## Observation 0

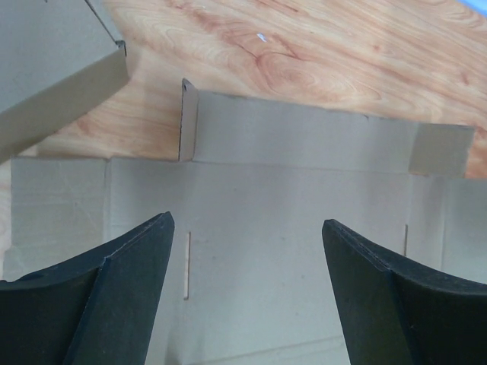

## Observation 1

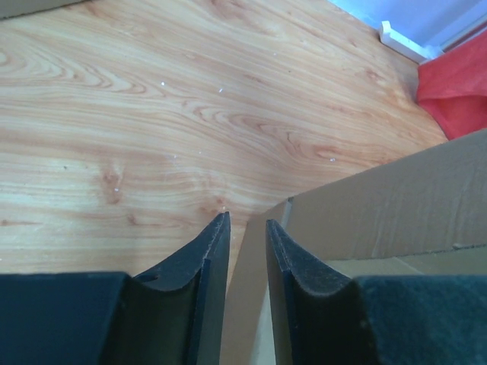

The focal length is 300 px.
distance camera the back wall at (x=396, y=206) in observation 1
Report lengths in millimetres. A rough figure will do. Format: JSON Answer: {"result_mm": 139}
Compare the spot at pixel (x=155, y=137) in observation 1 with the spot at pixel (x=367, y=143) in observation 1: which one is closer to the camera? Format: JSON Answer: {"result": "spot at pixel (x=155, y=137) in observation 1"}
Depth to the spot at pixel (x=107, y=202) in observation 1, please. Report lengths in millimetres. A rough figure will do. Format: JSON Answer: {"result_mm": 221}
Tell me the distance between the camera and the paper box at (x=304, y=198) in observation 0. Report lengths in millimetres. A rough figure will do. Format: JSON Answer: {"result_mm": 297}
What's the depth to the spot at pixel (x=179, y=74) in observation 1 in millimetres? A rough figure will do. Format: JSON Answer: {"result_mm": 302}
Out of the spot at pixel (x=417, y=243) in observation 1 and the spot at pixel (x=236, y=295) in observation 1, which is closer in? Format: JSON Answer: {"result": "spot at pixel (x=417, y=243) in observation 1"}
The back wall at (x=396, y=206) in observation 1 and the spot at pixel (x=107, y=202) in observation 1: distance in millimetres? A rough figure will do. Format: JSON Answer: {"result_mm": 193}
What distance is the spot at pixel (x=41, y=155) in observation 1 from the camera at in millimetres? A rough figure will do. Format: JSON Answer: {"result_mm": 209}
